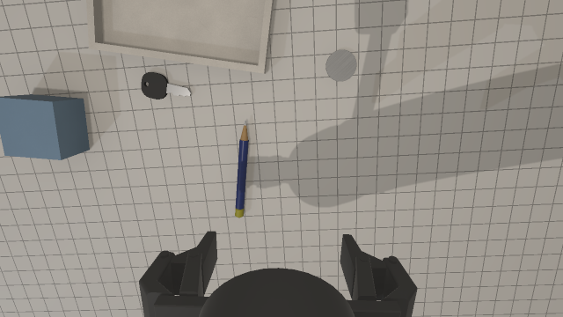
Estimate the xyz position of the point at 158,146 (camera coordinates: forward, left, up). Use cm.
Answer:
(25.1, 10.9, 1.1)

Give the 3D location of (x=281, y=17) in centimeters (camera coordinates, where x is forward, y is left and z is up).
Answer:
(21.8, 0.0, 10.9)

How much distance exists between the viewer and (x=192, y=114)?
24.1cm

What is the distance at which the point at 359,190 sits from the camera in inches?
10.06

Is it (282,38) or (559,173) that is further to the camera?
(559,173)

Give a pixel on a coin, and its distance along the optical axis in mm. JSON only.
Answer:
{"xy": [340, 65], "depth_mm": 225}

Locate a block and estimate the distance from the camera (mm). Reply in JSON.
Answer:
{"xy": [43, 126], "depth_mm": 215}

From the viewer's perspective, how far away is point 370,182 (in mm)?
253

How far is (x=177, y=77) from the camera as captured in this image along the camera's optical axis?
233 millimetres

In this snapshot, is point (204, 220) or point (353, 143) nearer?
point (353, 143)

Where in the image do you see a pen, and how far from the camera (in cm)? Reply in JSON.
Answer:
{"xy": [242, 173], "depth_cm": 24.6}

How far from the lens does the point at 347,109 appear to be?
236 millimetres

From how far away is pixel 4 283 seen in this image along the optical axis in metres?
0.298

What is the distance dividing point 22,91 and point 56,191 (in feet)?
0.303

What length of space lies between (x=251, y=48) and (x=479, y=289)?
314 mm

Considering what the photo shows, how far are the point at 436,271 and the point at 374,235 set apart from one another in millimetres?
75

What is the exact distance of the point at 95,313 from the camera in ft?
1.001

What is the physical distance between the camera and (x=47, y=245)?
0.929 feet

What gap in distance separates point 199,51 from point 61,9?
113 mm

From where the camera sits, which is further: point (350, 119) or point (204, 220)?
point (204, 220)

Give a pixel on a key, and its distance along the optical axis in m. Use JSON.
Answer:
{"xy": [161, 86], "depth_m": 0.232}
